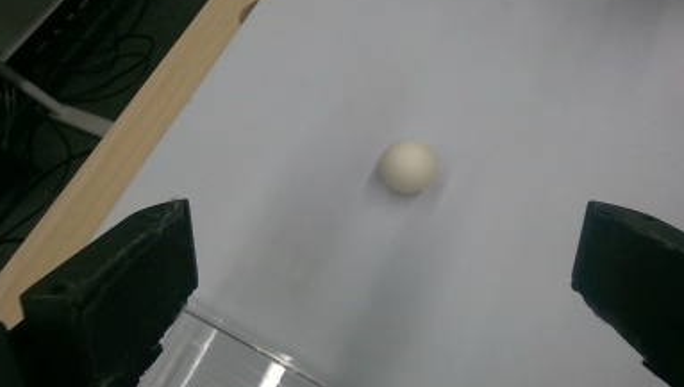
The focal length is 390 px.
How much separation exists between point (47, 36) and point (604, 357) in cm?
224.2

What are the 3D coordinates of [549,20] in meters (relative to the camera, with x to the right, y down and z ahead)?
(0.187, -0.156, 0.341)

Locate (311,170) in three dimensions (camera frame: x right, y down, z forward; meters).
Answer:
(-0.026, -0.020, 0.332)

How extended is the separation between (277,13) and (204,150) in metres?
0.179

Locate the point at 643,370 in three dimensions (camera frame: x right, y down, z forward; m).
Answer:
(0.177, 0.104, 0.223)

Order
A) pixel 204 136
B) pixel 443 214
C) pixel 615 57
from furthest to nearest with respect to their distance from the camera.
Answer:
pixel 204 136 → pixel 615 57 → pixel 443 214

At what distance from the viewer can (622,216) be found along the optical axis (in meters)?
0.069

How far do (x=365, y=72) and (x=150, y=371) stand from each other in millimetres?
305

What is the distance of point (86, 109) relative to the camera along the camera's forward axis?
4.994ft

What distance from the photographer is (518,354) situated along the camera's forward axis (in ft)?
0.791

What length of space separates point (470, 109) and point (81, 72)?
5.986 ft

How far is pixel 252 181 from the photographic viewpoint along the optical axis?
341 mm

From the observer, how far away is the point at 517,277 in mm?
259

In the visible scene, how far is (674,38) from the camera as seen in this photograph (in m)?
0.305

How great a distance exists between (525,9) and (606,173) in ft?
0.575

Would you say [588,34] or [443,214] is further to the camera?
[588,34]

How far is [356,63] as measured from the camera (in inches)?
14.58

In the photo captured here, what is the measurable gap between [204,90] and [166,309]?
366 mm

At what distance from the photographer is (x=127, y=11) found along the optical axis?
1.736 m

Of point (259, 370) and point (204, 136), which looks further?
point (204, 136)

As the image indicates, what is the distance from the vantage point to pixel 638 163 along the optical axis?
27.2cm

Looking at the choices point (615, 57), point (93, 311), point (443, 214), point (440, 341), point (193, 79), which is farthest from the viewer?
point (193, 79)

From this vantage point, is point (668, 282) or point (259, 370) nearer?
point (668, 282)
